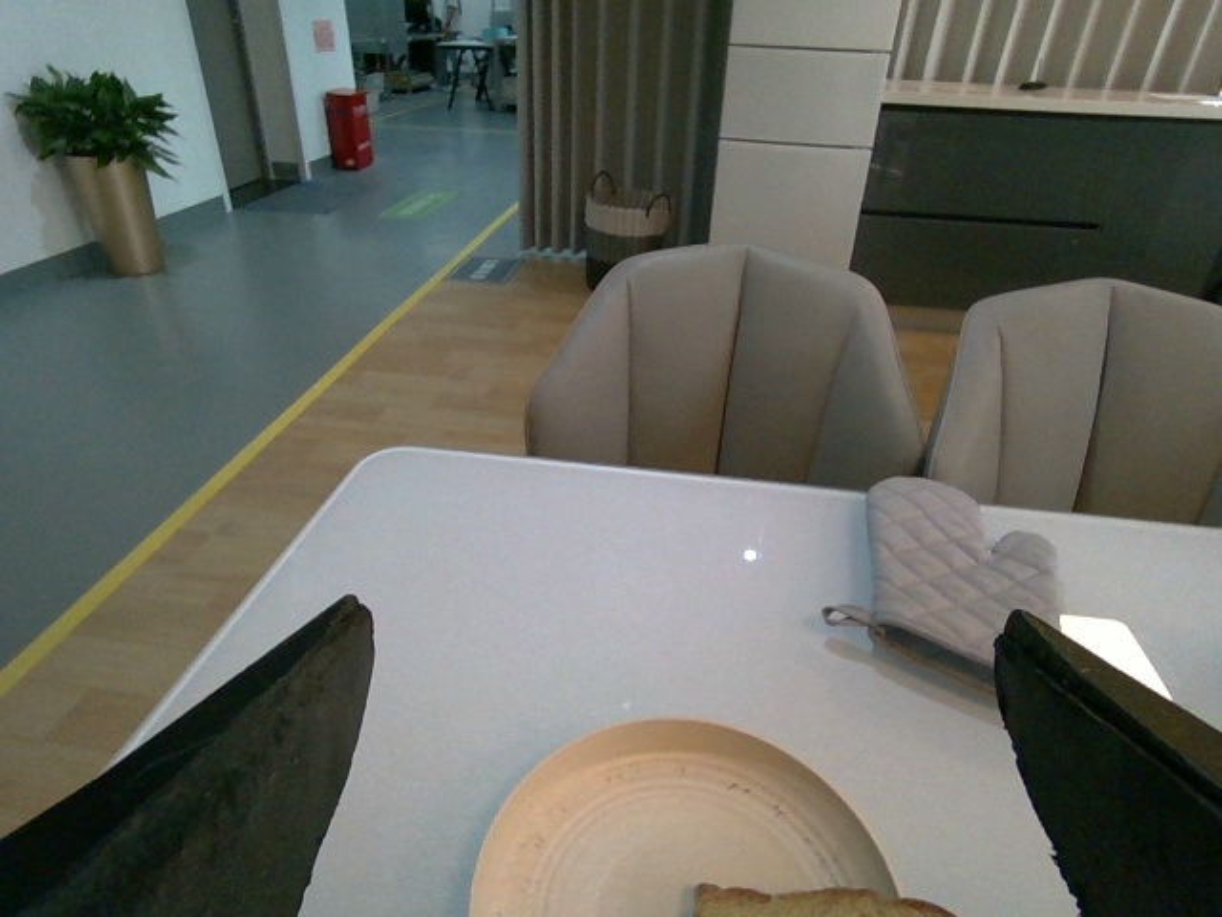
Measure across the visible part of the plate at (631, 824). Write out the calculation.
Real size ~ 19.8 cm
Edges: (497, 817), (856, 817)
Apparent size = 856 - 497 = 359 px
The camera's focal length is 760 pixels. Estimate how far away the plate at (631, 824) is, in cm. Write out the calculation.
Distance from the camera = focal length * real size / apparent size = 760 * 19.8 / 359 = 41.9 cm
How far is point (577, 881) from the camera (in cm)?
41.3
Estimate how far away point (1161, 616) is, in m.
0.622
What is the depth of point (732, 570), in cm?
66.8
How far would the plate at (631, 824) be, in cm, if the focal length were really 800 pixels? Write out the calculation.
Distance from the camera = focal length * real size / apparent size = 800 * 19.8 / 359 = 44.1 cm
